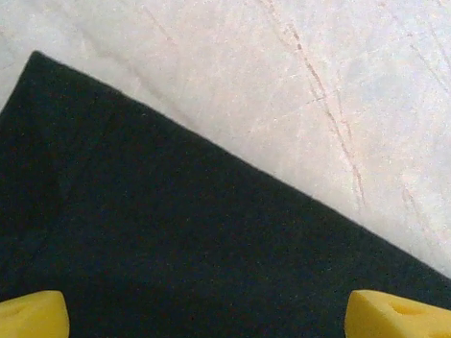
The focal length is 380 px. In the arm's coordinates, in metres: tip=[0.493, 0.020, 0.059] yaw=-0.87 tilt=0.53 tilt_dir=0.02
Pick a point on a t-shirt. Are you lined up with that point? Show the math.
T-shirt: pixel (191, 254)
Spot straight below the gripper: (174, 273)
Offset right in the picture ~ 0.006 m
Offset up in the picture ~ 0.005 m
Picture right, in the arm's axes = (cos(yaw), sin(yaw)) = (cos(-0.87), sin(-0.87)) = (0.645, -0.764)
Picture up, in the arm's axes = (-sin(yaw), cos(yaw)) = (0.764, 0.645)
Move = offset right * picture right + offset up * picture up = 0.006 * (0.645, -0.764) + 0.005 * (0.764, 0.645) = (0.008, -0.001) m
New position = tip + move = (0.493, 0.020) + (0.008, -0.001) = (0.501, 0.019) m
Distance to move = sqrt(0.008**2 + (-0.001)**2) = 0.008 m
Lined up (within 0.02 m)? 0.008 < 0.02, so yes
